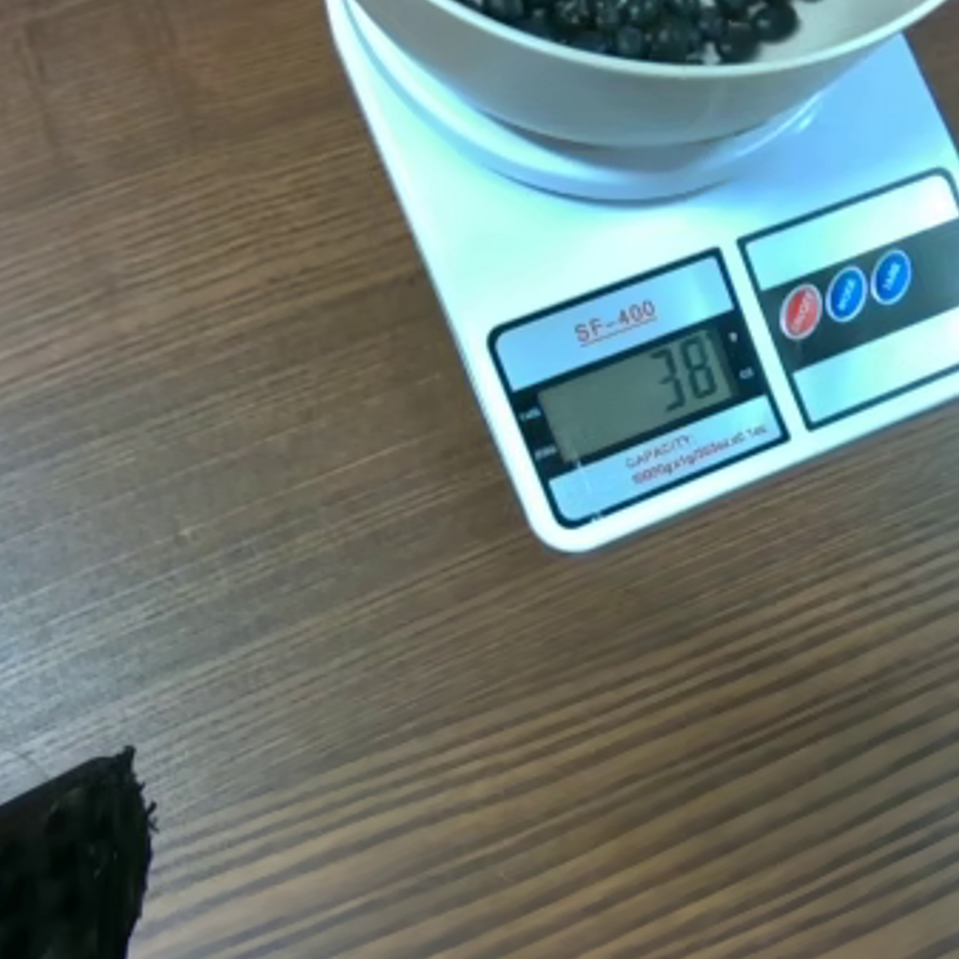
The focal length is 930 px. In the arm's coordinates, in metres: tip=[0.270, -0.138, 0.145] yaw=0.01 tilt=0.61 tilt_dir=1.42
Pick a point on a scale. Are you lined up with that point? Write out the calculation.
Scale: pixel (894, 345)
Going straight down, the gripper lands at: (524, 694)
Gap right in the image ≈ 0.100 m
Gap up in the image ≈ 0.096 m
Image right, in the arm's axes = (cos(yaw), sin(yaw)) = (cos(0.01), sin(0.01)) = (1.000, 0.010)
Image up, in the arm's axes = (-sin(yaw), cos(yaw)) = (-0.010, 1.000)
Move = gap right · image right + gap up · image up = 0.100 · (1.000, 0.010) + 0.096 · (-0.010, 1.000) = (0.099, 0.097) m
New position = tip + move = (0.270, -0.138) + (0.099, 0.097) = (0.369, -0.041) m
Distance to move = √(0.099² + 0.097²) = 0.139 m
Lined up (within 0.02 m)? 0.139 ≥ 0.02, so no
